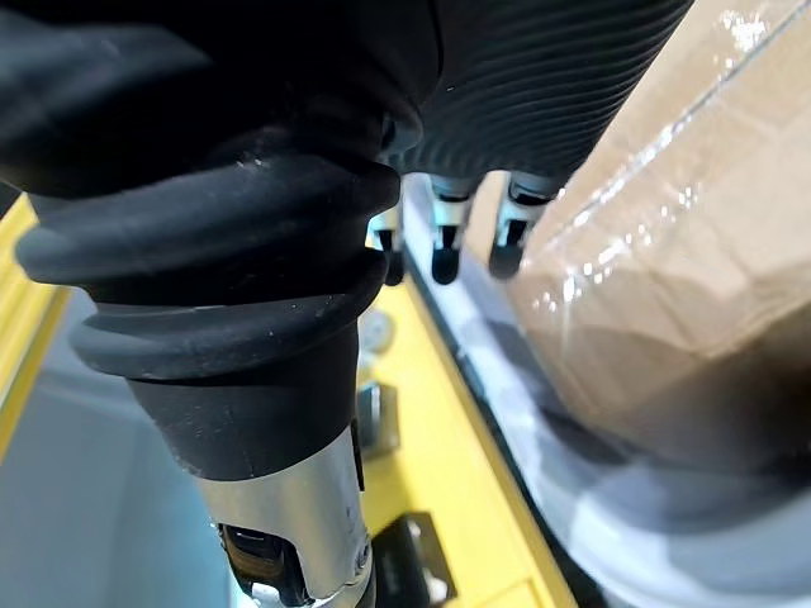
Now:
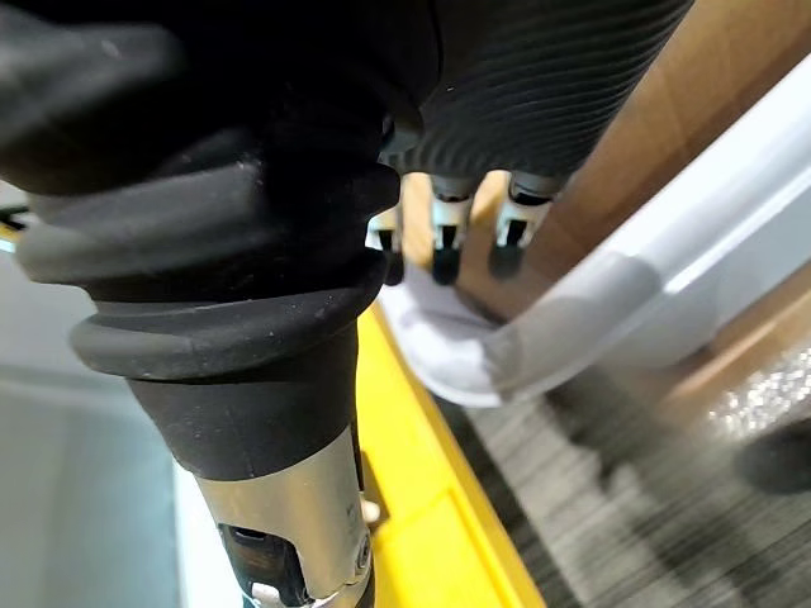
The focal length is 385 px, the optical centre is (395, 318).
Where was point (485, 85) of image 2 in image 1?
on the gripper
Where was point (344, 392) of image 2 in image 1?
on the gripper
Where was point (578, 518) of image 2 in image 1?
out of view
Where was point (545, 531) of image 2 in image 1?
out of view
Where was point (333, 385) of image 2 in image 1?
on the gripper
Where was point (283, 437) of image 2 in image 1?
on the gripper
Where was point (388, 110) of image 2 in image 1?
on the gripper
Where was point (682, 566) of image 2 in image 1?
out of view
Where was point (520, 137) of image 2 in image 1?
on the gripper
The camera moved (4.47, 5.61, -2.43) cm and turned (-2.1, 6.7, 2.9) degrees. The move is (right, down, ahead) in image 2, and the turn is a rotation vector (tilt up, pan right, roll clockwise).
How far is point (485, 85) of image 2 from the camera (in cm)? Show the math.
In image 1: it moves with the camera, so can't triangulate
Depth ≈ 7.5 cm
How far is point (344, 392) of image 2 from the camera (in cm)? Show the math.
In image 1: it moves with the camera, so can't triangulate
Depth ≈ 7.9 cm
